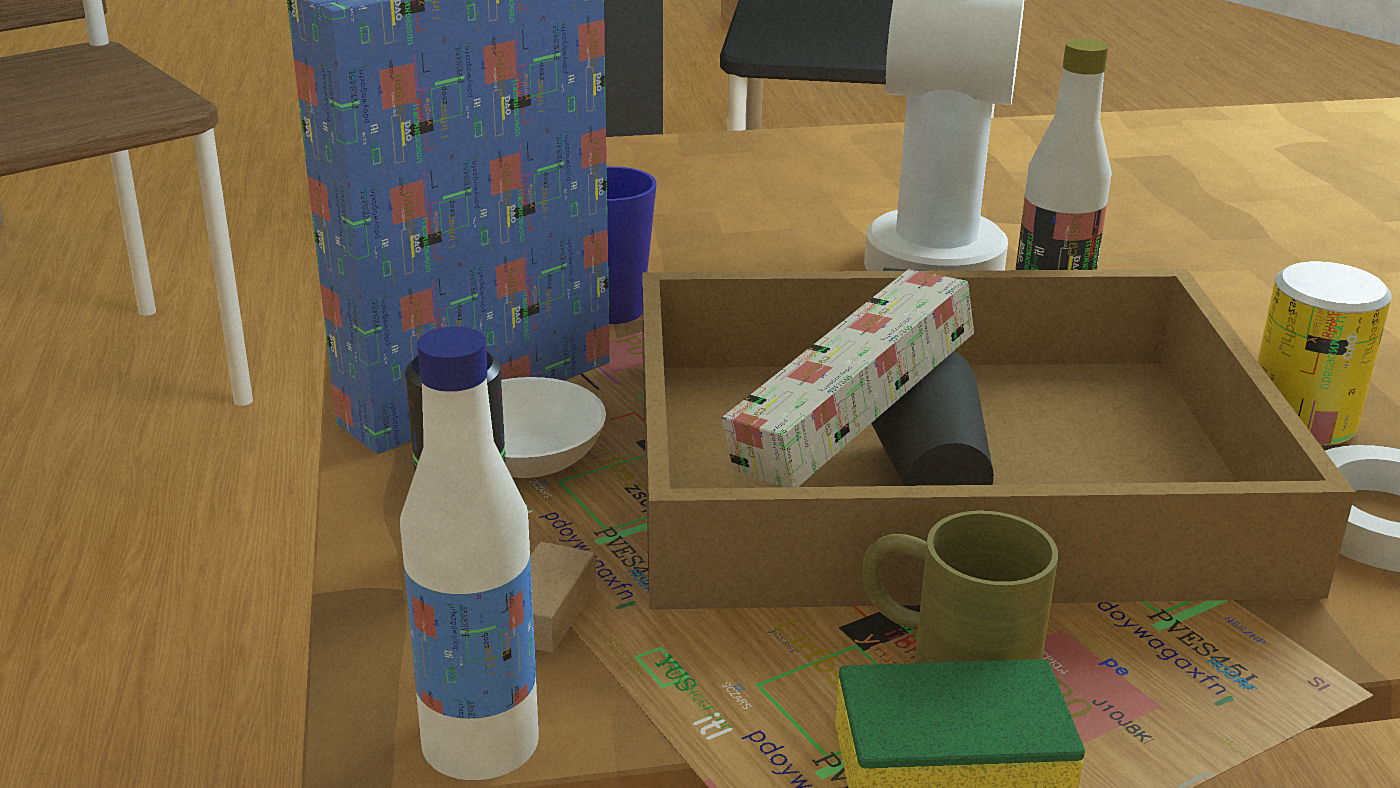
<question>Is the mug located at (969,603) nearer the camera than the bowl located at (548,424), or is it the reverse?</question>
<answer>the mug</answer>
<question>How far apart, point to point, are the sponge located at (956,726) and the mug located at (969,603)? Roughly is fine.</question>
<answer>7 centimeters</answer>
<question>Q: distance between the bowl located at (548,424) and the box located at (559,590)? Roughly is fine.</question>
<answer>22 centimeters</answer>
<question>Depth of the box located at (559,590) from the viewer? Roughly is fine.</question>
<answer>87 centimeters</answer>
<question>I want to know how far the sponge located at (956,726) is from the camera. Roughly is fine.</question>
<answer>75 centimeters</answer>
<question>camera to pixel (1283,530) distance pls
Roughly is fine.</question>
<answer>89 centimeters</answer>
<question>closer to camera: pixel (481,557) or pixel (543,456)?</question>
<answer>pixel (481,557)</answer>
